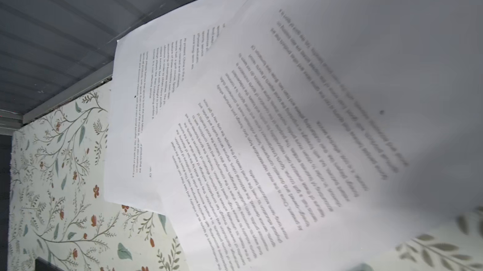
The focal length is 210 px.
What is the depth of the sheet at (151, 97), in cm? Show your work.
True span ≈ 24.6 cm
Opposite edges: (110, 201), (190, 3)
Span in pixels = √((190 − 110)² + (201 − 3)²) = 214 px
Distance = focal length × true span ÷ span in pixels = 210 × 24.6 ÷ 214 = 24.1 cm
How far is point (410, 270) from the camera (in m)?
0.12
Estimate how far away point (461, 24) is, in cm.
11.4
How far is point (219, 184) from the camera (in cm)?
18.9
